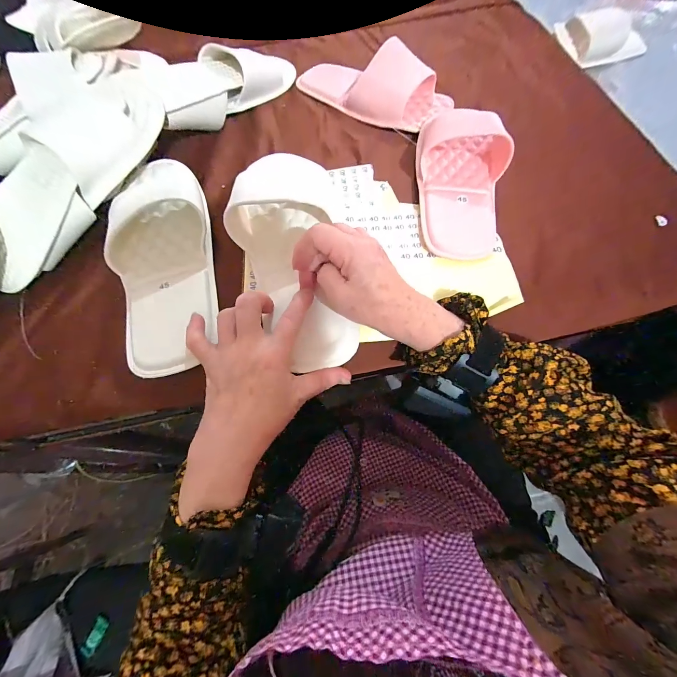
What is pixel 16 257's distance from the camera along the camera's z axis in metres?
0.320

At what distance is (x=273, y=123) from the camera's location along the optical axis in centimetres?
43.2

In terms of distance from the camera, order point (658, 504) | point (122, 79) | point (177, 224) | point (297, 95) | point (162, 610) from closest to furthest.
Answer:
point (658, 504), point (162, 610), point (177, 224), point (122, 79), point (297, 95)

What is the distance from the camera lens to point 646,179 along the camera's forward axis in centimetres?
34.6

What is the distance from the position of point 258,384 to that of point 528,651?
0.723ft

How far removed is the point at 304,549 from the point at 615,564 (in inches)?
12.54

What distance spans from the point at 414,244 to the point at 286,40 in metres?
0.501

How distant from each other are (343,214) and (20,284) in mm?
360

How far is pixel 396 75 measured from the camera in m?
0.387

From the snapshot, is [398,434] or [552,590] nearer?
[552,590]

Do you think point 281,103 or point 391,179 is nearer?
point 391,179

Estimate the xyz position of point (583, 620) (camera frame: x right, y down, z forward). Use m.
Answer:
(0.148, 0.170, 0.182)

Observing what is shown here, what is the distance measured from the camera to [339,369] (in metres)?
0.277

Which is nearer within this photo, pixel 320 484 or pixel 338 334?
pixel 338 334

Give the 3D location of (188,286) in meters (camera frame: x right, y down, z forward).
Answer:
(-0.158, -0.055, 0.318)

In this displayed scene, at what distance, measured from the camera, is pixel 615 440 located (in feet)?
0.751

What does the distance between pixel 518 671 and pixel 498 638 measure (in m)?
0.019

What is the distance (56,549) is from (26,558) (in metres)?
0.086

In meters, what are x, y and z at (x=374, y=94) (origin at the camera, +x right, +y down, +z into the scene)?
(0.047, -0.323, 0.399)

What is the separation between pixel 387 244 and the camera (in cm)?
33.1

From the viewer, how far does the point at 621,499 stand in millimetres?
207

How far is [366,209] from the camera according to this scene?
0.352 metres

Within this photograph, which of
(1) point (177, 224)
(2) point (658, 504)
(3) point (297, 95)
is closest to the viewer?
(2) point (658, 504)
